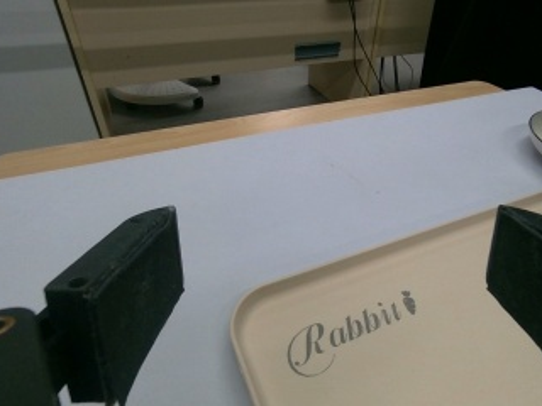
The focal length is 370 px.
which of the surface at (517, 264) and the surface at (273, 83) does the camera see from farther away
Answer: surface at (273, 83)
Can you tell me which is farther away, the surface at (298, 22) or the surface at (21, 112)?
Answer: surface at (298, 22)
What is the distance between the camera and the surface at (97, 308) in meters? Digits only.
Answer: 0.064
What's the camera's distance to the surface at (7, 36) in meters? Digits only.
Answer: 1.122
